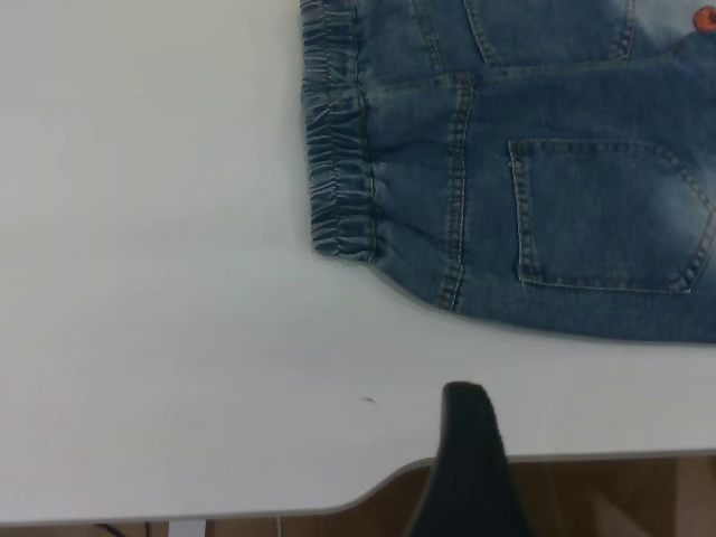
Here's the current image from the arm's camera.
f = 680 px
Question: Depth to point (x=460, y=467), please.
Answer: Maybe 9.7 cm.

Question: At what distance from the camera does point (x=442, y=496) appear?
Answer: Roughly 9.1 cm from the viewpoint.

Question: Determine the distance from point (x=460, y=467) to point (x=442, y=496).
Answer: It's about 0.7 cm.

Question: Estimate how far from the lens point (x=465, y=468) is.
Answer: Roughly 9.7 cm.

